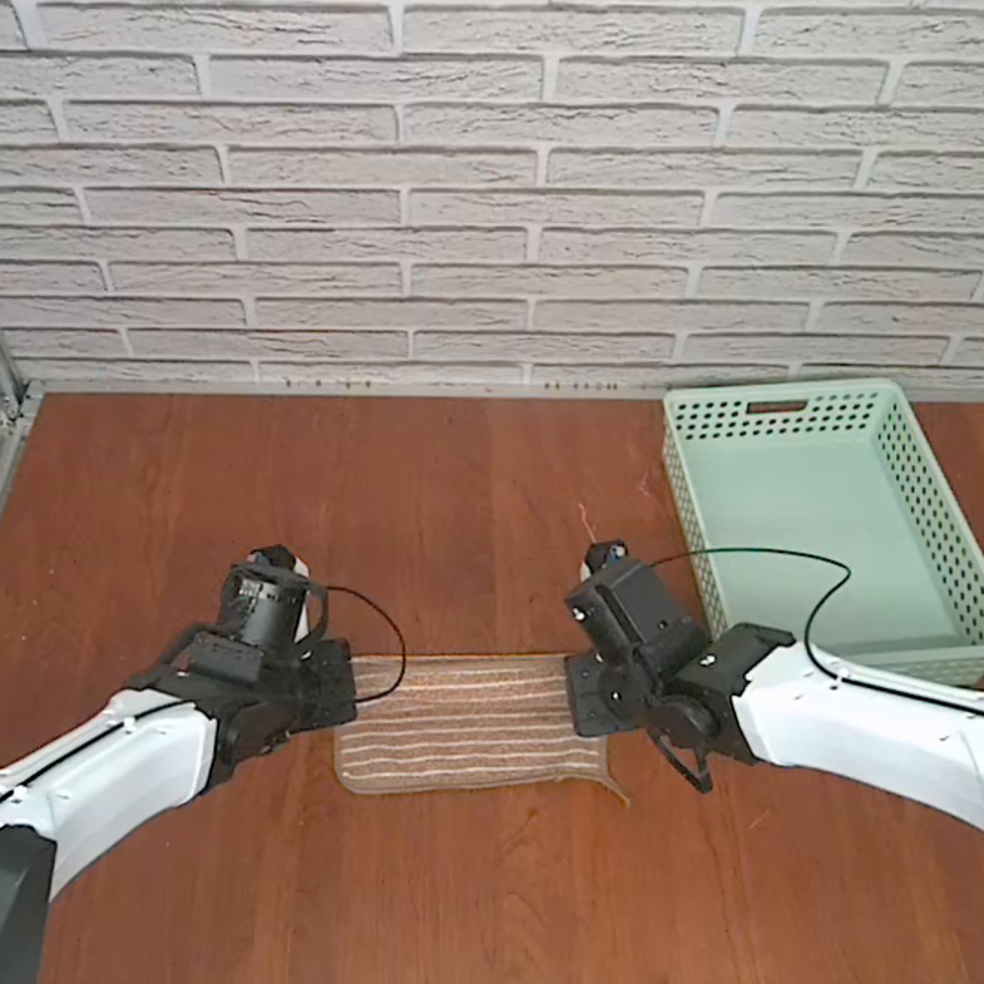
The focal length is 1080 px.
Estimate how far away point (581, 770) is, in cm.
94.2
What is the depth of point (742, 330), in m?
1.21
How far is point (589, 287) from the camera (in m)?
1.16
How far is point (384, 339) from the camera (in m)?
1.22
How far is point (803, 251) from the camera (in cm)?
112.7
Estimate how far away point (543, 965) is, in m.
0.84
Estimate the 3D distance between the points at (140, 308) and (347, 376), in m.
0.24
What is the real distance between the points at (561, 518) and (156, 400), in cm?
49.0
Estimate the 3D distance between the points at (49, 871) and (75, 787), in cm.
7.0
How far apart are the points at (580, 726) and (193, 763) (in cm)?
32.7
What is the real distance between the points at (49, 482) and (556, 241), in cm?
59.8
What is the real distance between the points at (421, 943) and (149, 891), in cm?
22.6
